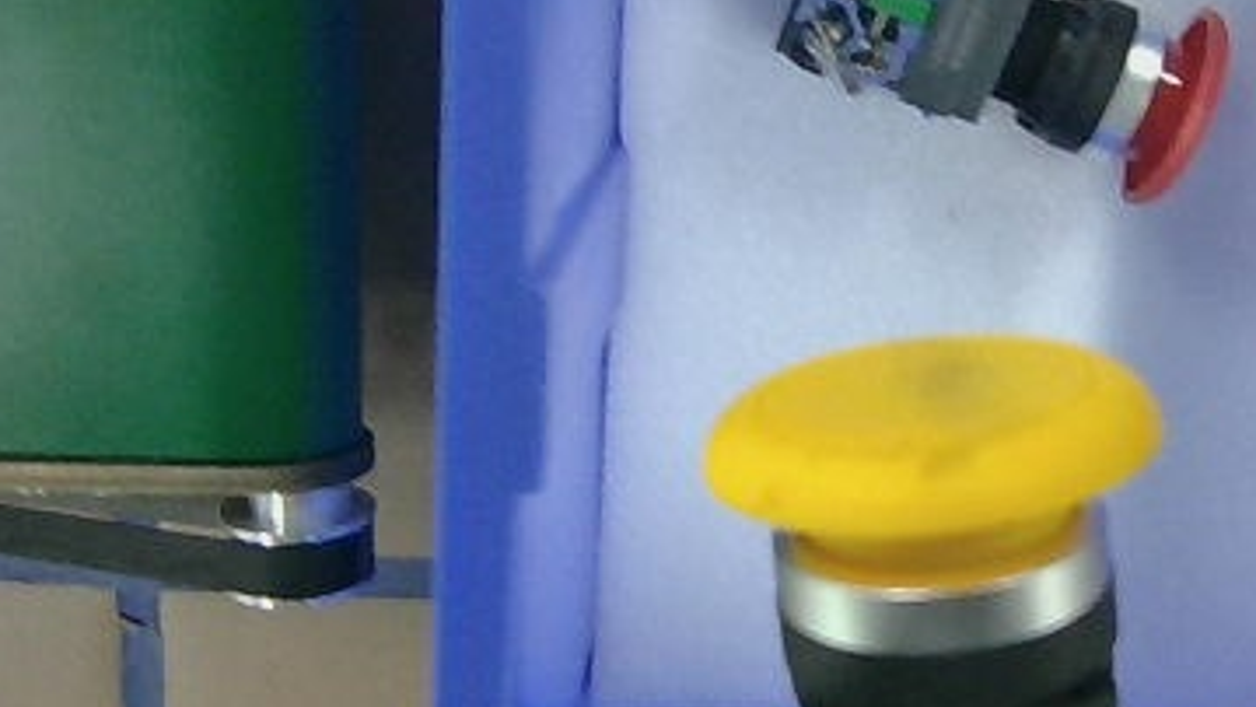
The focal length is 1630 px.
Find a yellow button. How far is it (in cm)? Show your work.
Pixel: (921, 456)
Opposite edges: (708, 460), (1149, 460)
Size in the image = 1149 - 708 = 441 px
Actual size ≈ 4.1 cm
Depth = focal length * actual size / size in the image = 1630 * 4.1 / 441 = 15.2 cm
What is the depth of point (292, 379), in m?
0.29
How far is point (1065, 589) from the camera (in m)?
0.14
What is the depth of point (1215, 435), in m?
0.34
